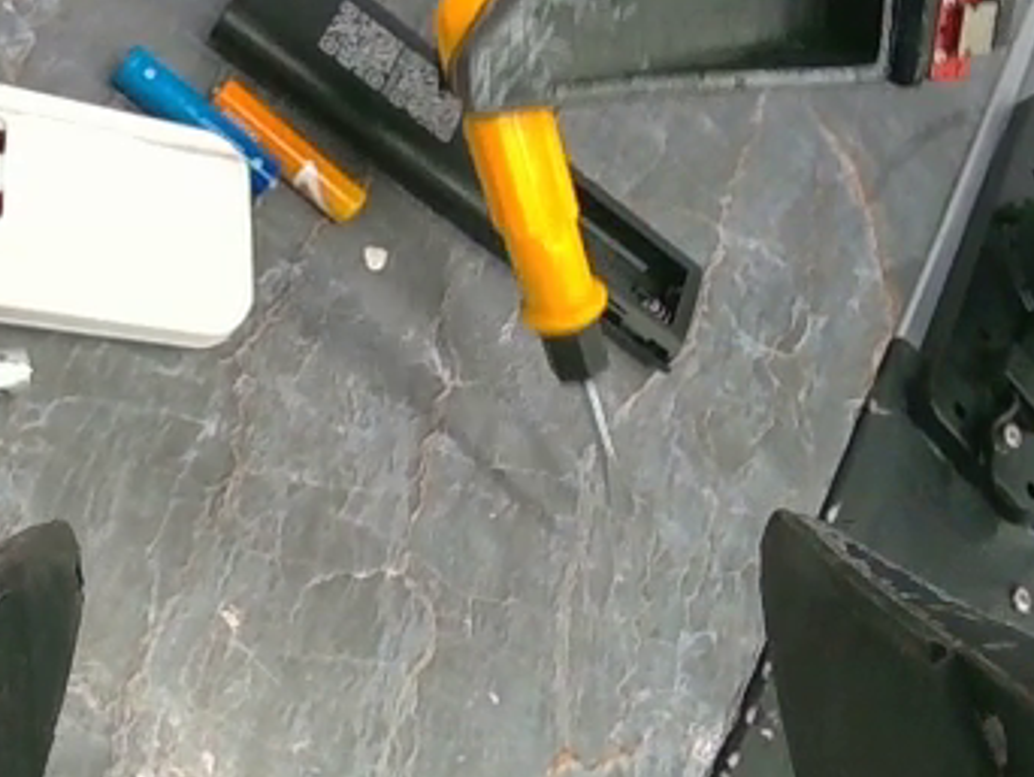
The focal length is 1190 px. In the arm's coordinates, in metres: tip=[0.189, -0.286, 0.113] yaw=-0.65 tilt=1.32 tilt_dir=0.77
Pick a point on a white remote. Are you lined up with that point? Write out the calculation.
White remote: at (55, 228)
Spot straight below the gripper: (153, 684)
Offset right in the image ≈ -0.035 m
Offset up in the image ≈ 0.080 m
Image right, in the arm's axes = (cos(yaw), sin(yaw)) = (cos(-0.65), sin(-0.65)) = (0.796, -0.605)
Image up, in the arm's axes = (-sin(yaw), cos(yaw)) = (0.605, 0.796)
Move = offset right × image right + offset up × image up = -0.035 × (0.796, -0.605) + 0.080 × (0.605, 0.796) = (0.021, 0.085) m
New position = tip + move = (0.189, -0.286) + (0.021, 0.085) = (0.210, -0.201) m
Distance to move = √(0.021² + 0.085²) = 0.088 m
Lined up (within 0.02 m)? 0.088 ≥ 0.02, so no
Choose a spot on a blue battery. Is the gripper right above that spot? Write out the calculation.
Blue battery: at (179, 89)
Spot straight below the gripper: (153, 684)
Offset right in the image ≈ -0.010 m (measured parallel to the ground, though from here the point appears right of the landing spot)
Offset up in the image ≈ 0.131 m
Image right, in the arm's axes = (cos(yaw), sin(yaw)) = (cos(-0.65), sin(-0.65)) = (0.796, -0.605)
Image up, in the arm's axes = (-sin(yaw), cos(yaw)) = (0.605, 0.796)
Move = offset right × image right + offset up × image up = -0.010 × (0.796, -0.605) + 0.131 × (0.605, 0.796) = (0.071, 0.110) m
New position = tip + move = (0.189, -0.286) + (0.071, 0.110) = (0.260, -0.176) m
Distance to move = √(0.071² + 0.110²) = 0.131 m
Lined up (within 0.02 m)? 0.131 ≥ 0.02, so no
